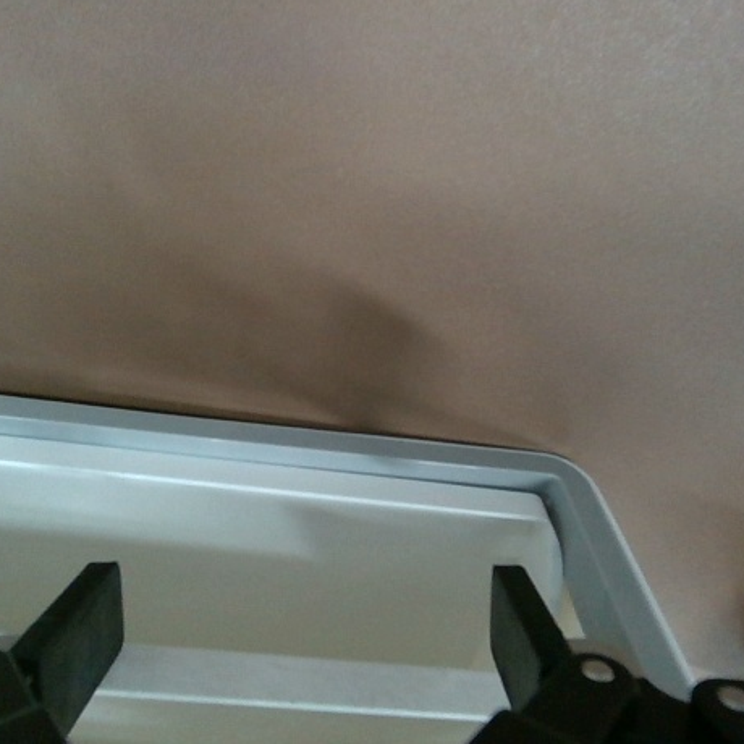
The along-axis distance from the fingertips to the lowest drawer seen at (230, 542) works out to 1.8 in.
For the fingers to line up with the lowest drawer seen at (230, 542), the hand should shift 1.1 in left.
